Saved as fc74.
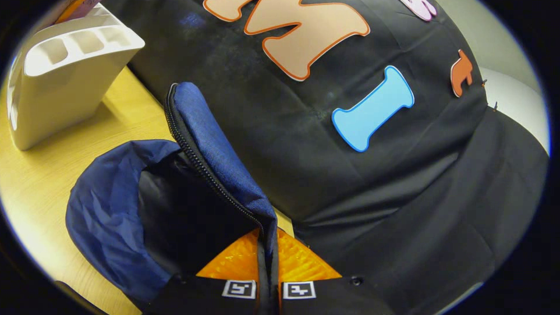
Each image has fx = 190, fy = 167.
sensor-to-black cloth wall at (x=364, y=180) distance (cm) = 58.1
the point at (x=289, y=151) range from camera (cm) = 53.0
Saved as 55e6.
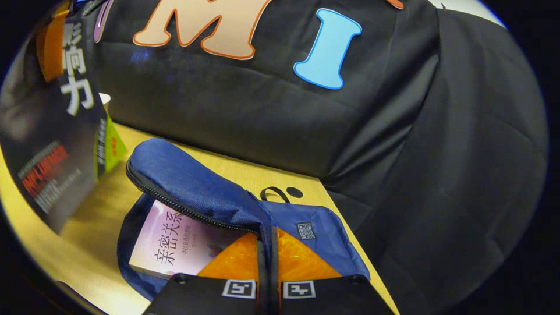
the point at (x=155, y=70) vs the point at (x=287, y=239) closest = point at (x=287, y=239)
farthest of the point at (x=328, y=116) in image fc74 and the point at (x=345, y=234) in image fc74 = point at (x=345, y=234) in image fc74
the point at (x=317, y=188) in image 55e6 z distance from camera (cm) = 64.3
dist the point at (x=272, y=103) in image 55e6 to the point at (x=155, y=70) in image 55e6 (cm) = 38.8
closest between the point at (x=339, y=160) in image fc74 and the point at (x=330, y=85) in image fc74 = point at (x=330, y=85) in image fc74
